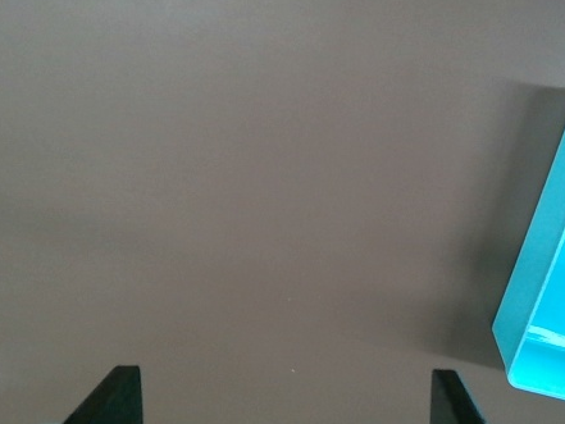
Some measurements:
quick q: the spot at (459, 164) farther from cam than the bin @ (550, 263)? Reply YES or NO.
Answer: YES.
